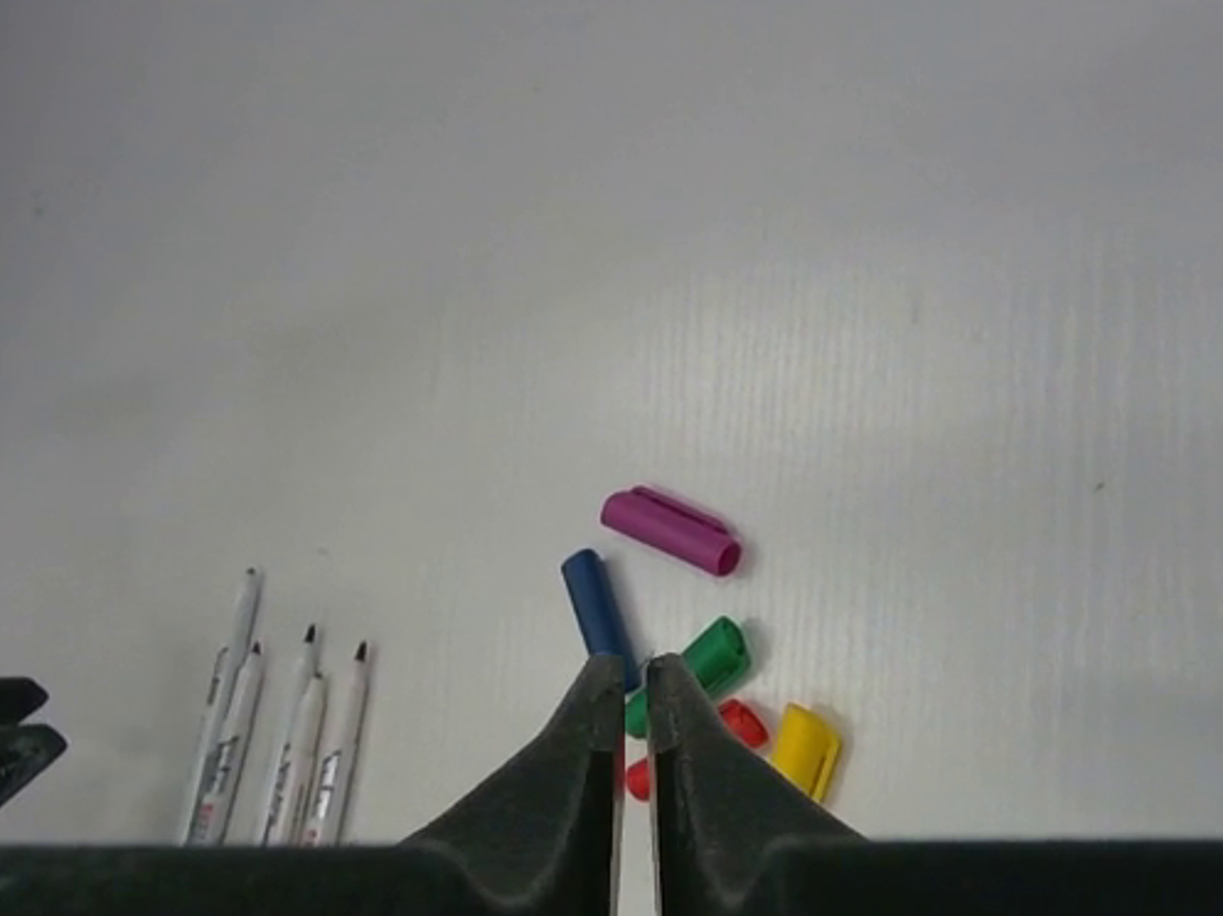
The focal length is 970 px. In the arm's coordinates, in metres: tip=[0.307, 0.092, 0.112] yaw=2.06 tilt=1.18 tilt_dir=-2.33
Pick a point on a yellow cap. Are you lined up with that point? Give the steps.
Yellow cap: pixel (808, 742)
Where the gripper would land if lowered vertically: (894, 695)
Error right in the picture ≈ -0.019 m
Error up in the picture ≈ -0.010 m
Picture right, in the arm's axes = (cos(yaw), sin(yaw)) = (cos(2.06), sin(2.06)) = (-0.470, 0.883)
Picture up, in the arm's axes = (-sin(yaw), cos(yaw)) = (-0.883, -0.470)
Move = error right · picture right + error up · picture up = -0.019 · (-0.470, 0.883) + (-0.010) · (-0.883, -0.470) = (0.018, -0.012) m
New position = tip + move = (0.307, 0.092) + (0.018, -0.012) = (0.325, 0.080) m
Length of the move = √(0.018² + (-0.012)²) = 0.022 m
Lined up (within 0.02 m)? 0.022 ≥ 0.02, so no
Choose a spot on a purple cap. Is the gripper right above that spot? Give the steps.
Purple cap: pixel (643, 513)
Where the gripper would land if lowered vertically: (894, 695)
Error right in the picture ≈ -0.065 m
Error up in the picture ≈ 0.052 m
Picture right, in the arm's axes = (cos(yaw), sin(yaw)) = (cos(2.06), sin(2.06)) = (-0.470, 0.883)
Picture up, in the arm's axes = (-sin(yaw), cos(yaw)) = (-0.883, -0.470)
Move = error right · picture right + error up · picture up = -0.065 · (-0.470, 0.883) + 0.052 · (-0.883, -0.470) = (-0.015, -0.082) m
New position = tip + move = (0.307, 0.092) + (-0.015, -0.082) = (0.292, 0.010) m
Length of the move = √((-0.015)² + (-0.082)²) = 0.083 m
Lined up (within 0.02 m)? 0.083 ≥ 0.02, so no
